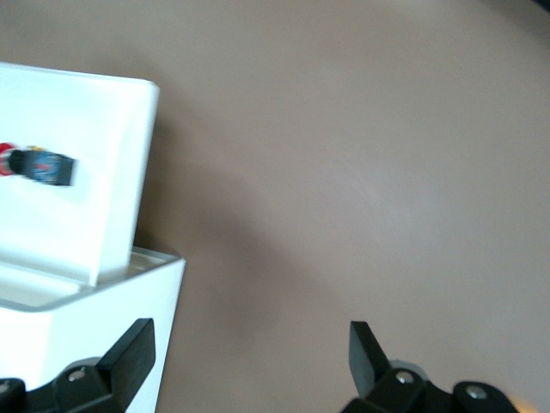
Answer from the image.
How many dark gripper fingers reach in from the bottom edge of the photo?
There are two gripper fingers.

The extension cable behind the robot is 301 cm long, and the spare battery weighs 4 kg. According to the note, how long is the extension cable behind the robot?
The extension cable is 301 cm long.

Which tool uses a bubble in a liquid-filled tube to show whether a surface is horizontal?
A spirit level uses a bubble to show whether a surface is horizontal.

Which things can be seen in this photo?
White box-like object, white panel, small red-and-black item, gripper fingers, brownish surface

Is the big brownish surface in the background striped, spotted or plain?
It is plain, with only soft shading across it.

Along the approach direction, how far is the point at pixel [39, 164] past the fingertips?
0.211 m or so.

